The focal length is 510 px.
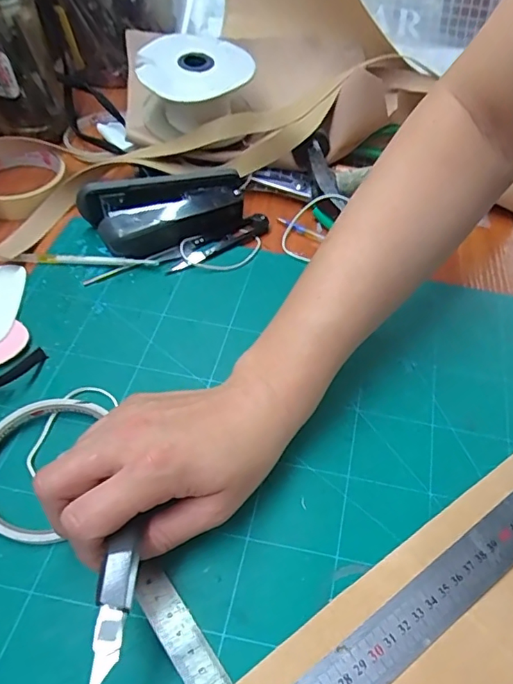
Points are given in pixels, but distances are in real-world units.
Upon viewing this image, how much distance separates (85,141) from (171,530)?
1.349 feet

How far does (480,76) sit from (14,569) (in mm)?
367

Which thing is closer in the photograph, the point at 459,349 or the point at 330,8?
the point at 459,349

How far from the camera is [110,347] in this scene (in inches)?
14.28

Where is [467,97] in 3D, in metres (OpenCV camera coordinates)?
(0.122, -0.136, 0.299)

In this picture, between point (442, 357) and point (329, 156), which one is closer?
point (442, 357)

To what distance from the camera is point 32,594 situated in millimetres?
252

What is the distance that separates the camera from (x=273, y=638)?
0.236 m

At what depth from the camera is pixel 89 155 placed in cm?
50.7

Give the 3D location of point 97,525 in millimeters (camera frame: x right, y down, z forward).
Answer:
(-70, 84, 225)

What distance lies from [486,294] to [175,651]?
342 mm

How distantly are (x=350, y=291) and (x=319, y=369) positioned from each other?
1.92 inches

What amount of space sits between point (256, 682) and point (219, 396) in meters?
0.145

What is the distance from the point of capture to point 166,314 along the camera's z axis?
383 mm

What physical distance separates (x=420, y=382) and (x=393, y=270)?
8.8 cm

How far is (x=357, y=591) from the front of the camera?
0.249 meters

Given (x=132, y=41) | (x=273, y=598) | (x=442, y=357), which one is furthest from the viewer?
(x=132, y=41)

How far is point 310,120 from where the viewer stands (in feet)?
1.537

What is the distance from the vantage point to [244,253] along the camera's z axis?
42.9cm

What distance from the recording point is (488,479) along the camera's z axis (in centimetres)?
29.3

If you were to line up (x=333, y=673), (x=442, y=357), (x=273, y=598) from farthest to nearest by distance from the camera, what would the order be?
(x=442, y=357) → (x=273, y=598) → (x=333, y=673)

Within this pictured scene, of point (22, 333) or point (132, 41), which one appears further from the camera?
point (132, 41)

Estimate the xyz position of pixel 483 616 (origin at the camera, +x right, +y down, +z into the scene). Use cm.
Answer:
(11.9, 14.4, 23.9)
